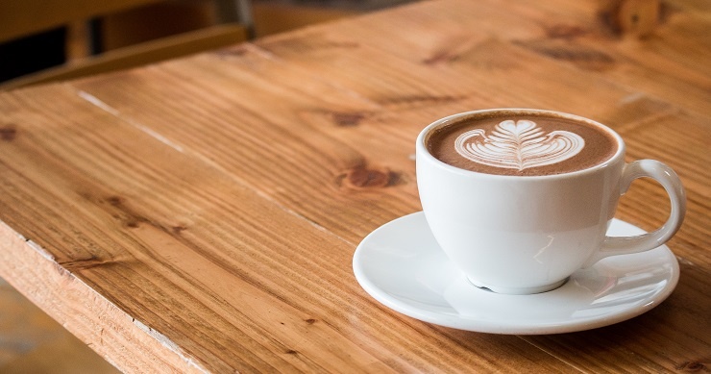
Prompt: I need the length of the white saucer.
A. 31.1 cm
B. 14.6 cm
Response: B.

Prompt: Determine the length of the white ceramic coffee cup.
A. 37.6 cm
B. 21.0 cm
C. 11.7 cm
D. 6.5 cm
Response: C.

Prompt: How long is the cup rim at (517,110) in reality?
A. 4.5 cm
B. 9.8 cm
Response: B.

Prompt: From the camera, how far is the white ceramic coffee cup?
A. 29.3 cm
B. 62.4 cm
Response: B.

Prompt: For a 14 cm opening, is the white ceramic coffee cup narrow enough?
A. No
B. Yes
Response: B.

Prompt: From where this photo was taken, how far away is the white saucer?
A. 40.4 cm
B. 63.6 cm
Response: B.

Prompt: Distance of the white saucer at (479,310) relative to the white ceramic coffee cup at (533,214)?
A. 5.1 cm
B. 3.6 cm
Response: A.

